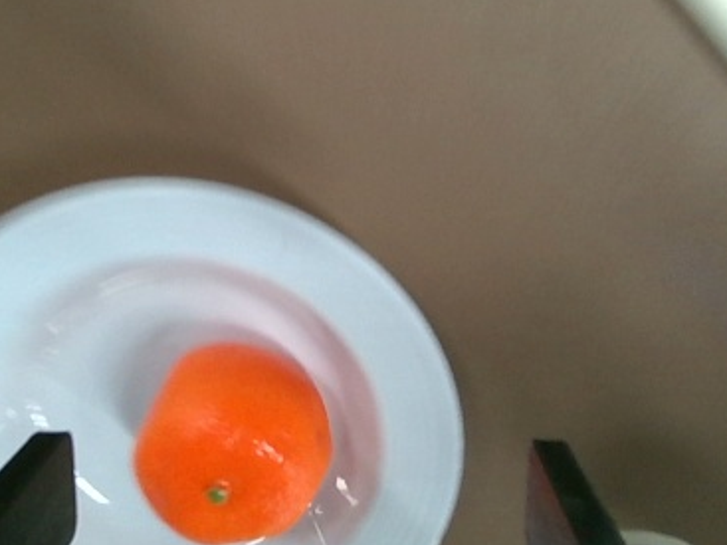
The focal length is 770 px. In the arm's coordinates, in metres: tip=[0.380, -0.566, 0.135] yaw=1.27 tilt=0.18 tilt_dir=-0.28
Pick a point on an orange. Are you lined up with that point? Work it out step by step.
Orange: at (232, 450)
Where the gripper would land: (319, 277)
Gap right in the picture ≈ -0.028 m
Gap up in the picture ≈ -0.043 m
Picture right, in the arm's axes = (cos(yaw), sin(yaw)) = (cos(1.27), sin(1.27)) = (0.296, 0.955)
Picture up, in the arm's axes = (-sin(yaw), cos(yaw)) = (-0.955, 0.296)
Move = gap right × picture right + gap up × picture up = -0.028 × (0.296, 0.955) + (-0.043) × (-0.955, 0.296) = (0.033, -0.039) m
Goal = tip + move = (0.380, -0.566) + (0.033, -0.039) = (0.413, -0.605) m
Distance to move = √(0.033² + (-0.039)²) = 0.051 m
Lined up (within 0.02 m)? 0.051 ≥ 0.02, so no
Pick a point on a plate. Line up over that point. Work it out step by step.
Plate: at (52, 326)
Where the gripper would land: (319, 277)
Gap right in the picture ≈ -0.104 m
Gap up in the picture ≈ -0.023 m
Picture right, in the arm's axes = (cos(yaw), sin(yaw)) = (cos(1.27), sin(1.27)) = (0.296, 0.955)
Picture up, in the arm's axes = (-sin(yaw), cos(yaw)) = (-0.955, 0.296)
Move = gap right × picture right + gap up × picture up = -0.104 × (0.296, 0.955) + (-0.023) × (-0.955, 0.296) = (-0.009, -0.106) m
Goal = tip + move = (0.380, -0.566) + (-0.009, -0.106) = (0.371, -0.672) m
Distance to move = √((-0.009)² + (-0.106)²) = 0.106 m
Lined up to begin with (within 0.02 m)? 0.106 ≥ 0.02, so no
